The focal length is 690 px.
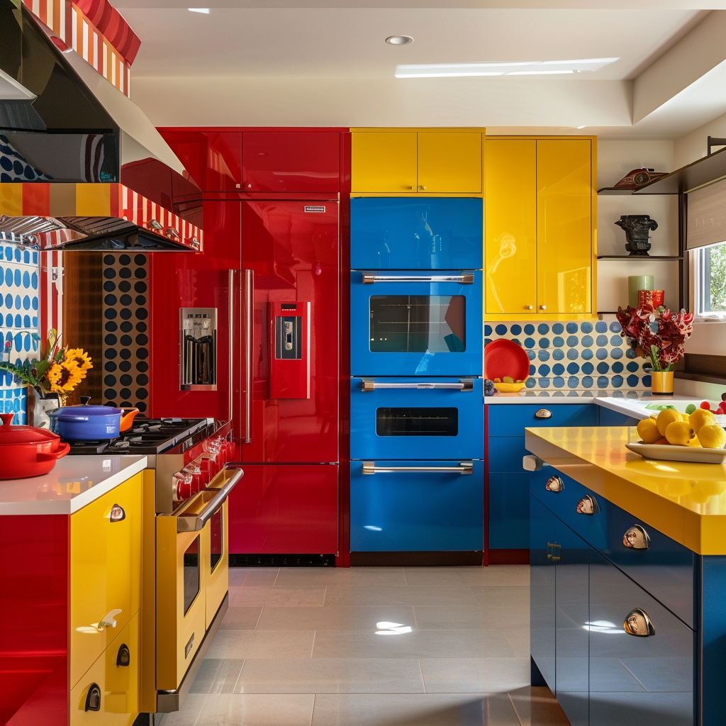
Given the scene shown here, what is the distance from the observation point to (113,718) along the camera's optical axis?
6.01 ft

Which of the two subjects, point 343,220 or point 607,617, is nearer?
point 607,617

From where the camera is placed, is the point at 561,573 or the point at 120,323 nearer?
the point at 561,573

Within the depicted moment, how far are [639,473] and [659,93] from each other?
2.70 meters

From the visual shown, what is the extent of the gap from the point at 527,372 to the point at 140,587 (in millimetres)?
2906

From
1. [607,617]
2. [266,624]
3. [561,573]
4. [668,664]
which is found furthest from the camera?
[266,624]

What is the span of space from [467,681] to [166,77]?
10.9 feet

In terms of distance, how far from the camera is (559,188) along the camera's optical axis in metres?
4.05

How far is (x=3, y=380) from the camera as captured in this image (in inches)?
95.4

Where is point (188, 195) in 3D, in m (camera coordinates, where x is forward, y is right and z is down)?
(3.18, -0.80, -0.77)

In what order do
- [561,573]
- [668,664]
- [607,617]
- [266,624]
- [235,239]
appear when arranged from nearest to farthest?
1. [668,664]
2. [607,617]
3. [561,573]
4. [266,624]
5. [235,239]

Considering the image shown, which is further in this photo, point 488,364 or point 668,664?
point 488,364

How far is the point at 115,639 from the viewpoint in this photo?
185 centimetres

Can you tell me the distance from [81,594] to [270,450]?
2202mm

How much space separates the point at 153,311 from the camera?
376 cm

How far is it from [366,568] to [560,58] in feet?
9.42

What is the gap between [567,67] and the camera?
363 centimetres

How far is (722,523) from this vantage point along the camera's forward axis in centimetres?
120

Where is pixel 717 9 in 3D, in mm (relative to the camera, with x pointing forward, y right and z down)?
(2811, 1443, -1437)

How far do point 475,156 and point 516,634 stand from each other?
245cm

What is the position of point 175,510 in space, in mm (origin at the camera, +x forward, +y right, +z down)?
(2119, -575, 451)

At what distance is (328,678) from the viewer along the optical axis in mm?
2529

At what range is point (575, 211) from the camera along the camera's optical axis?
4059 millimetres
